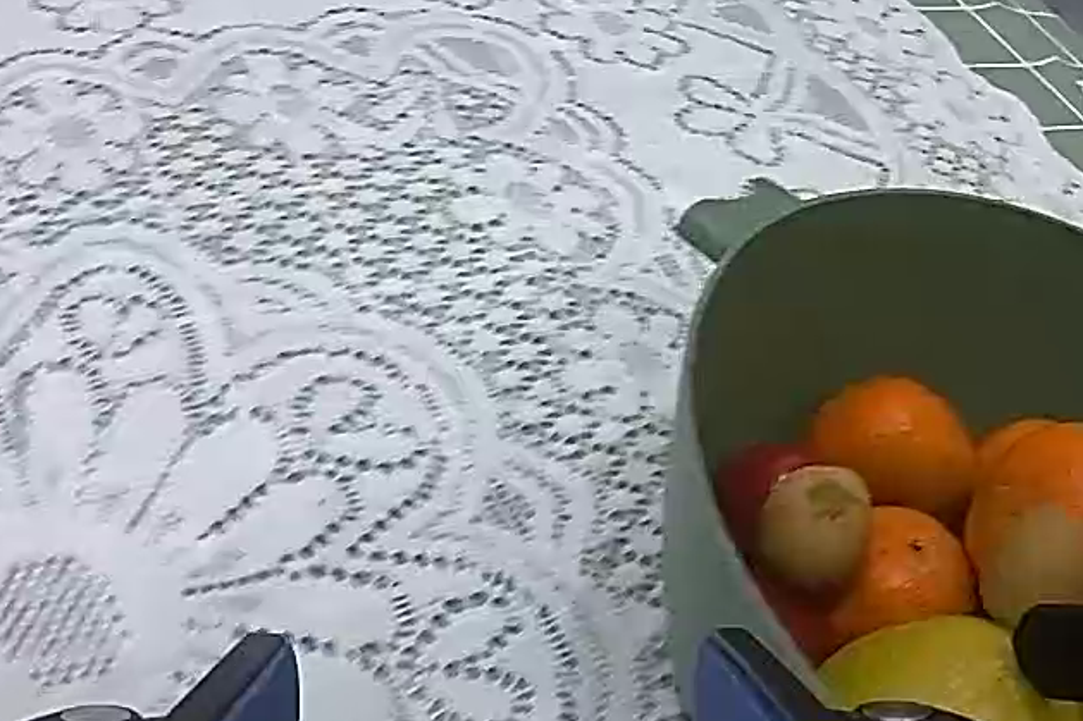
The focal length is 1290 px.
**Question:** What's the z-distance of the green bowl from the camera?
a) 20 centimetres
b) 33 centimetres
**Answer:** b

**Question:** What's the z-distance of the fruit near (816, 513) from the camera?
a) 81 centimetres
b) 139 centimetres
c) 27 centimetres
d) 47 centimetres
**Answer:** c

